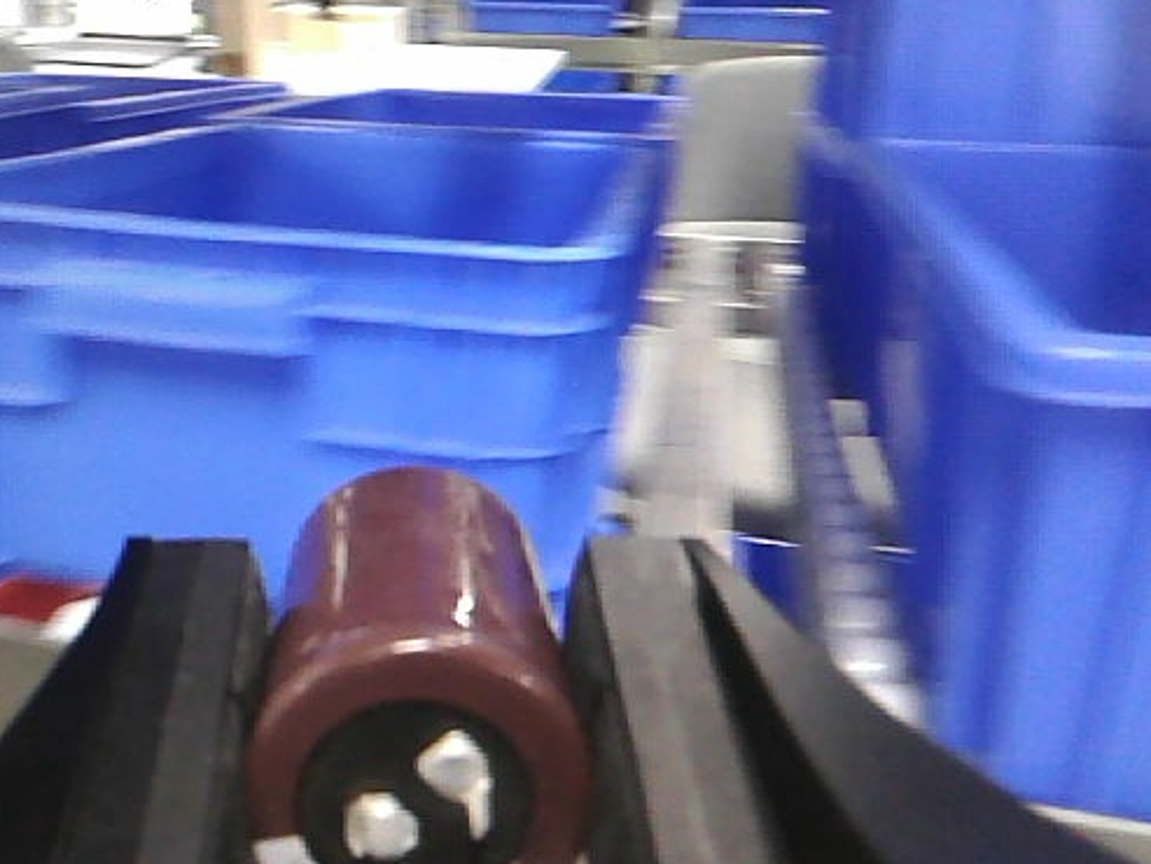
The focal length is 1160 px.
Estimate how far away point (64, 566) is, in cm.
49.6
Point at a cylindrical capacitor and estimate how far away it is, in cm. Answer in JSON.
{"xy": [423, 605], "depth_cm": 10.3}
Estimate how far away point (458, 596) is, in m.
0.104
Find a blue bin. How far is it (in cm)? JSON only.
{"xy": [250, 288], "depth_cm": 42.7}
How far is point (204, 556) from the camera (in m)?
0.108
